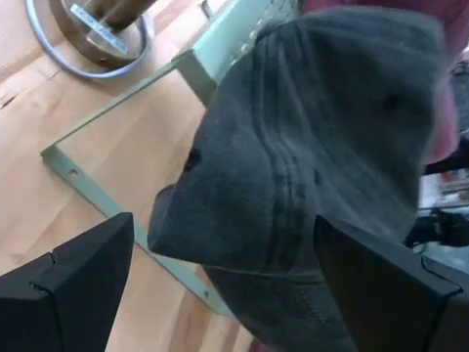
Give me the in-plane correction for aiming the gripper at the grey hat at (315, 136). (Unit: centimeters)

right: 4.0 centimeters, up: 2.7 centimeters

fingertips to the grey hat at (315, 136), forward component along the gripper's pointing direction only in centimeters?

3.5 centimeters

